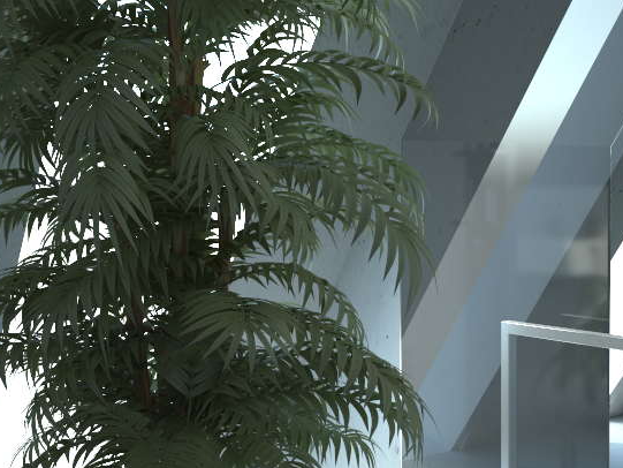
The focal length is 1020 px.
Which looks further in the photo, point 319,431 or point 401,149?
point 401,149

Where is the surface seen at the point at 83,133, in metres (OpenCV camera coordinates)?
(-0.32, -0.14, 1.47)

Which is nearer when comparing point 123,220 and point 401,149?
point 123,220

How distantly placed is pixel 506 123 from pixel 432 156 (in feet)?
1.07

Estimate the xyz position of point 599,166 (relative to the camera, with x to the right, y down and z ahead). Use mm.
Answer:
(722, -169, 2518)

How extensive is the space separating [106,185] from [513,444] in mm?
1584

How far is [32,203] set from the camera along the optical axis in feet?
5.88

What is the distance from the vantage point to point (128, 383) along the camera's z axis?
1.86 m

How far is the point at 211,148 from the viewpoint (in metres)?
1.44

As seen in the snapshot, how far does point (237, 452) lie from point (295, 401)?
5.6 inches

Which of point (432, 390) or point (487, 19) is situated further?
point (432, 390)

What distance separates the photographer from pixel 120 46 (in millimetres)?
1703

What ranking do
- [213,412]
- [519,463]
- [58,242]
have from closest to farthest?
1. [213,412]
2. [58,242]
3. [519,463]

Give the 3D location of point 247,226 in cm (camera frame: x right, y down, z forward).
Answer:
(-10, -1, 166)

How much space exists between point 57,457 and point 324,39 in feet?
4.66

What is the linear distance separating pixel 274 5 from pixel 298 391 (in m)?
0.64

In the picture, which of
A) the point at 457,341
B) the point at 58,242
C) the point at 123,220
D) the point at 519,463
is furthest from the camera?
the point at 457,341

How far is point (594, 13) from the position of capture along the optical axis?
252 centimetres

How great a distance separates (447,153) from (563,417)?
2.77 feet

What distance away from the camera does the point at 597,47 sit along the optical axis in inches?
98.9

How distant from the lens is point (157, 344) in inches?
67.8

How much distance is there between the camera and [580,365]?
2.59m

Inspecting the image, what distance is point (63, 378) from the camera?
1.67 meters
